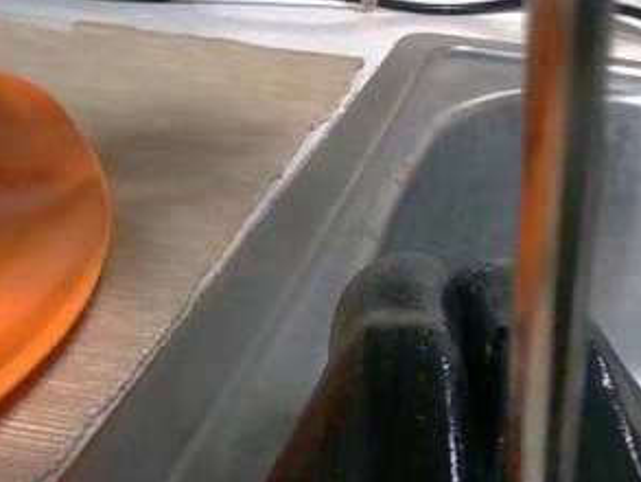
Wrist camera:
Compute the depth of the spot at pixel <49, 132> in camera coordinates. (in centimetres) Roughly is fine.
26

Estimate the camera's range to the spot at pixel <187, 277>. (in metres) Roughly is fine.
0.22

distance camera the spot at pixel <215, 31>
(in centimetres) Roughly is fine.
45

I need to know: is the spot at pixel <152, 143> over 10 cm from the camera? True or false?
True

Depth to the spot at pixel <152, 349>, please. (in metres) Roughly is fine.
0.20

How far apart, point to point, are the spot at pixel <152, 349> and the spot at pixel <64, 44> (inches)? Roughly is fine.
10

